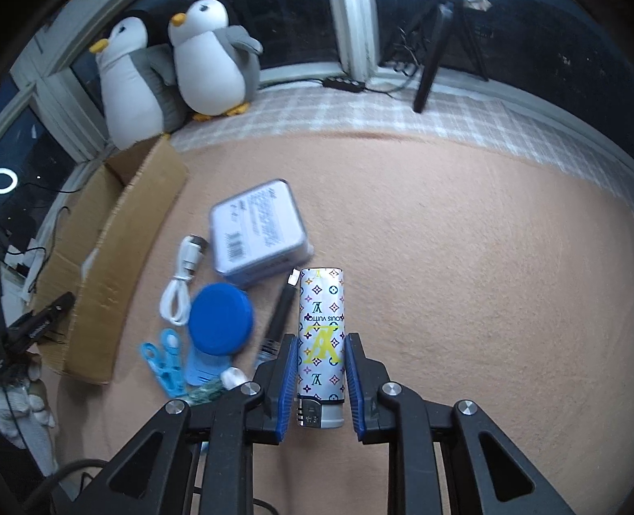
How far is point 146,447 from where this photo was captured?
0.141 feet

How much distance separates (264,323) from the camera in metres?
0.17

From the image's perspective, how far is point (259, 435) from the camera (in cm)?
5.9

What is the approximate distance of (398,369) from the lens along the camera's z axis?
0.14 m

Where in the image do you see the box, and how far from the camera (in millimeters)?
[117, 255], 172 millimeters

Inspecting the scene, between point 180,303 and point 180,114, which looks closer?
point 180,303

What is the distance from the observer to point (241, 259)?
167mm

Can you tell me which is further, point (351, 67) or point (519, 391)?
point (351, 67)

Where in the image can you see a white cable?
(181,287)

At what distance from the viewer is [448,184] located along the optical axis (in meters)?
0.20

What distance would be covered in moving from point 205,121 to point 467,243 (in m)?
0.41

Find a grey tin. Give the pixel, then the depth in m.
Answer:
(258, 230), 0.175 m

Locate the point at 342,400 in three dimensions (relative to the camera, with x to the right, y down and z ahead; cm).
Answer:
(1.1, 6.4, 9.9)

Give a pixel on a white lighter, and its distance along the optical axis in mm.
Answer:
[321, 303], 116 mm

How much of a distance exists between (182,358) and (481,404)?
21.9 centimetres

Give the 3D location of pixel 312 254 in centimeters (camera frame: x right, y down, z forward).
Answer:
(-0.3, -0.2, 18.6)

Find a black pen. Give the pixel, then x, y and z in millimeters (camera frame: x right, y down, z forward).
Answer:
(281,316), at (-24, 38, 161)

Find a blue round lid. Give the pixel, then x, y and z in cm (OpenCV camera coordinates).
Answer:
[220, 318], at (-6.3, 3.9, 15.2)

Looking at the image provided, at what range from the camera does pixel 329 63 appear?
33.4cm

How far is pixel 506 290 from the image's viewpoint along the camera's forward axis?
0.15 meters

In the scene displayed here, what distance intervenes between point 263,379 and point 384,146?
9.19 inches

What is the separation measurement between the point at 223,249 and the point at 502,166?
0.28 meters
